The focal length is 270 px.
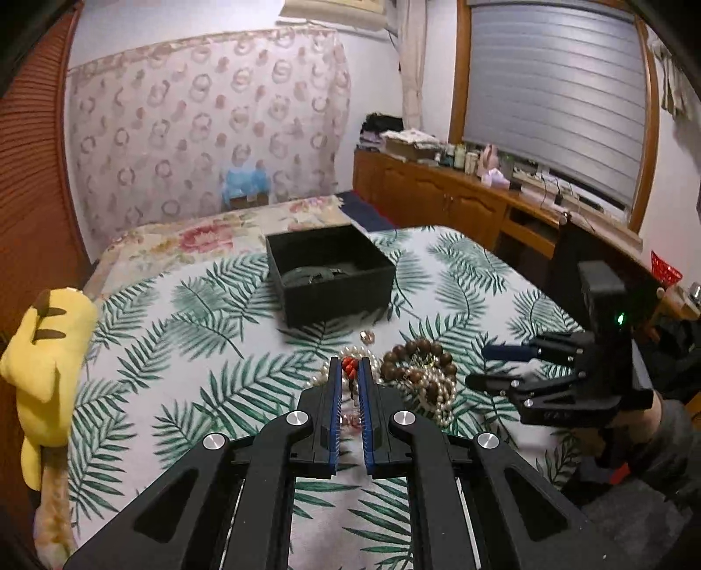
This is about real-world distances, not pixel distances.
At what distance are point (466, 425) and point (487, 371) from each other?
0.07 m

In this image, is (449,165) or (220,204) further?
(220,204)

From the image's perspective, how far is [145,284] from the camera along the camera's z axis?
0.33 meters

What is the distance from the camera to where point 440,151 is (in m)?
1.68

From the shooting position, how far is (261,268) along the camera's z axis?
1.242 feet

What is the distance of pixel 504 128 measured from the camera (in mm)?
1370

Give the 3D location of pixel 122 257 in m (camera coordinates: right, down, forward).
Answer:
(-0.999, -0.178, 0.854)

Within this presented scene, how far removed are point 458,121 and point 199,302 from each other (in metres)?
2.15

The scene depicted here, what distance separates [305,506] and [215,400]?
0.400 ft

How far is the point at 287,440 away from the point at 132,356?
281 millimetres

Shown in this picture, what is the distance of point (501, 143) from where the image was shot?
56.59 inches

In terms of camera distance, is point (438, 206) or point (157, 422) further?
point (438, 206)

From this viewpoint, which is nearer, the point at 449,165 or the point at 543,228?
the point at 543,228

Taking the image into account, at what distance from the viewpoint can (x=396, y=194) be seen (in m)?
1.88

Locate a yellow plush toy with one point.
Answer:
(44,351)

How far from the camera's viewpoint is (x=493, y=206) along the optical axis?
1233 mm

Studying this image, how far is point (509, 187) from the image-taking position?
4.504 ft

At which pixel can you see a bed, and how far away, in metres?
[197, 233], 1.122 metres

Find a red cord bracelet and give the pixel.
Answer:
(349, 366)

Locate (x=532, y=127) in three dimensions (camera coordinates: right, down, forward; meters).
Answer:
(1.177, -1.105, 1.187)

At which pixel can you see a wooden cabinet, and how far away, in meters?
(460, 206), 1.423 meters
